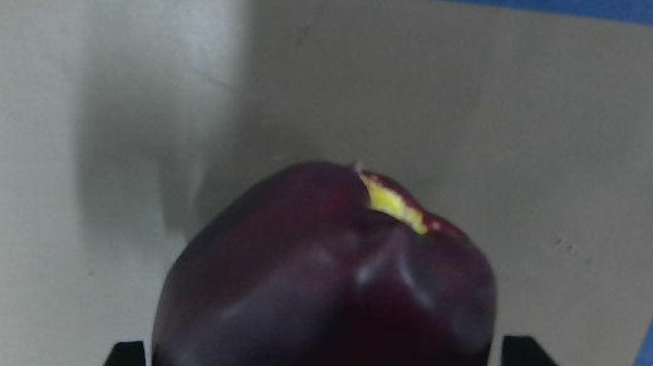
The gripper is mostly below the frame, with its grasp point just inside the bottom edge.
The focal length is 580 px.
(1) Robot, is the apple under 2 cm from your finger tips?
Solution: no
